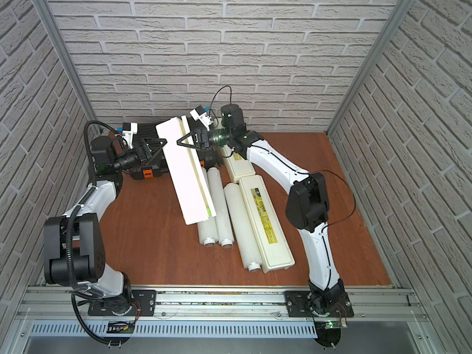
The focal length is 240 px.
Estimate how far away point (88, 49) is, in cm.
95.0
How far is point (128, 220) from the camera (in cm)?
92.8
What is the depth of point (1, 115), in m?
0.657
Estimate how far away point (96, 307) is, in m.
0.746
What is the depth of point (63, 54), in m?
0.931
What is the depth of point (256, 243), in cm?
82.6
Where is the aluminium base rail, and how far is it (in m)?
(191, 305), 0.769 m
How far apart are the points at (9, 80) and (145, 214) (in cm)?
60.9
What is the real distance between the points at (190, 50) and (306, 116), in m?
0.656
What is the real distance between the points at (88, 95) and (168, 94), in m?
0.366
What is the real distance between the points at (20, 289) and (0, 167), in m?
0.392
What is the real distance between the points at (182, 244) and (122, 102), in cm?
70.0
